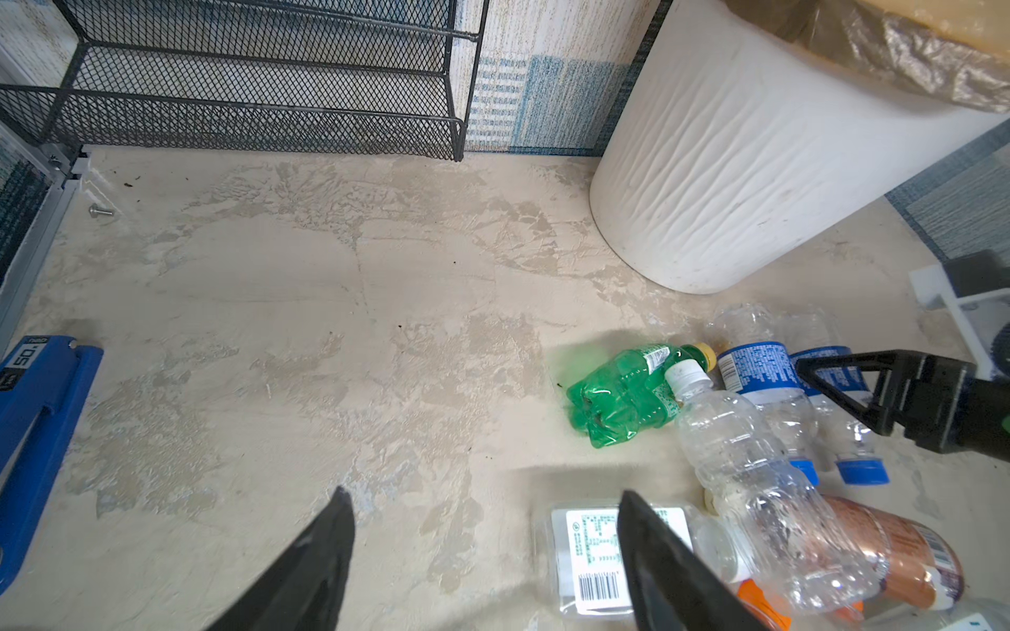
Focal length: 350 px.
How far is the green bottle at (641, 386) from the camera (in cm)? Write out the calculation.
True size ~ 7.0 cm
Opposite edges: (618, 353), (666, 422)
Size in the image = sqrt((666 - 618)**2 + (422 - 353)**2) = 84 px
Distance = focal length * true size / size in the image = 350 * 7.0 / 84 = 29.2 cm
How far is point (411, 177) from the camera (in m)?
0.420
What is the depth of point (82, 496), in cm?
23.7
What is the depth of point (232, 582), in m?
0.231
